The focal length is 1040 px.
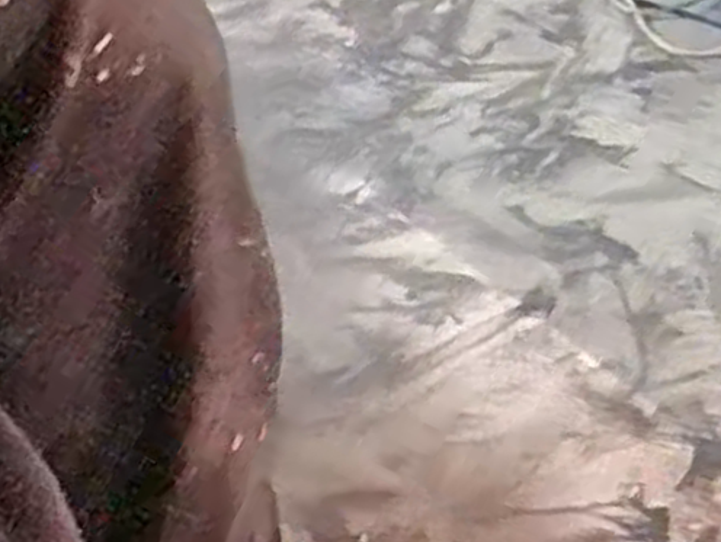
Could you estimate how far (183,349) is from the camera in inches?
12.76

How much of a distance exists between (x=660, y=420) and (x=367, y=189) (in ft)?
1.046

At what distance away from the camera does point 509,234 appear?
83.9cm

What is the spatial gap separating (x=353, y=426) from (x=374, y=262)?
16.9cm

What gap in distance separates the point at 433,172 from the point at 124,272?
24.90 inches

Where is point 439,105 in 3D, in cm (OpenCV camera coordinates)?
(7.4, -15.5, 96.2)

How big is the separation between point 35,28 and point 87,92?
24 mm

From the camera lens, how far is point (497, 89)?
0.981m

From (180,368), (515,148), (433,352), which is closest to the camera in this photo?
(180,368)

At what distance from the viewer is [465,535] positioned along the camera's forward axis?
2.093 feet

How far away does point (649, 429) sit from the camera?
0.698m

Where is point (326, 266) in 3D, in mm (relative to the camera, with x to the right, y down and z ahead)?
(-27, -4, 817)

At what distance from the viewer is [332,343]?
0.750 metres

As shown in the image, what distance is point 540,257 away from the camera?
32.14 inches

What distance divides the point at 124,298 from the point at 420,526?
0.388 metres

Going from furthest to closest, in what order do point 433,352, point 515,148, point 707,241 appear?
point 515,148 > point 707,241 > point 433,352

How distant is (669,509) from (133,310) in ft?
1.496

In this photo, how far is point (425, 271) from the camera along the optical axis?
804 mm

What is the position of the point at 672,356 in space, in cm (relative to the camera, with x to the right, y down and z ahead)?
(22.2, 6.1, 73.3)

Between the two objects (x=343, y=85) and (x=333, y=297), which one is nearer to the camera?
(x=333, y=297)

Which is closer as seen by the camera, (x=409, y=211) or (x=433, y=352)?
(x=433, y=352)

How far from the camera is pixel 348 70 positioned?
39.74 inches

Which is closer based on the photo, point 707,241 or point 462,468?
point 462,468
